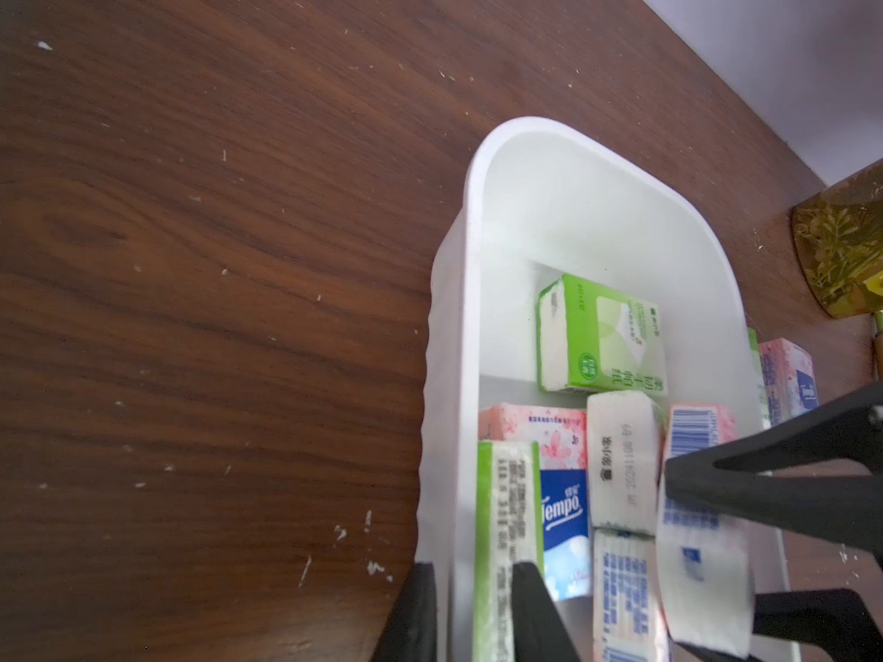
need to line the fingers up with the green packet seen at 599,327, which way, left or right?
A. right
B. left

A.

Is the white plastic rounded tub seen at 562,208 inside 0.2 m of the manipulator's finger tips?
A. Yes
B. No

A.

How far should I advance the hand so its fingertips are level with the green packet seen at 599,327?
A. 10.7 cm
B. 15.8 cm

A.

